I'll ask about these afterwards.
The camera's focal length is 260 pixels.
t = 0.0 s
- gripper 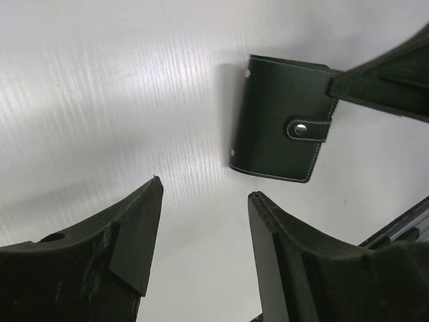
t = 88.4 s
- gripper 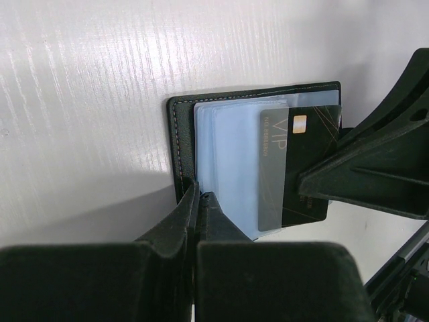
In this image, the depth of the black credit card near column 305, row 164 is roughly 6.9 in.
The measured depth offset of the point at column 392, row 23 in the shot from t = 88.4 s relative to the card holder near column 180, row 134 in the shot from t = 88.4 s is 4.6 in.
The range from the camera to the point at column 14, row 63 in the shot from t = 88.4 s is 3.9 in.
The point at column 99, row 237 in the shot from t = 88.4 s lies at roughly 5.0 in from the camera.
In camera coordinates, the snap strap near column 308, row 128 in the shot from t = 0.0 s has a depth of 9.1 in.
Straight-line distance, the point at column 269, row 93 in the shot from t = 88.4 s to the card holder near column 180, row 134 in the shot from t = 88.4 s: 2.6 in.
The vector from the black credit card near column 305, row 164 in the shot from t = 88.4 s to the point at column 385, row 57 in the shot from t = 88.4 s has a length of 6.8 in.
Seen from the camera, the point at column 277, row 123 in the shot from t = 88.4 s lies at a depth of 6.3 in.
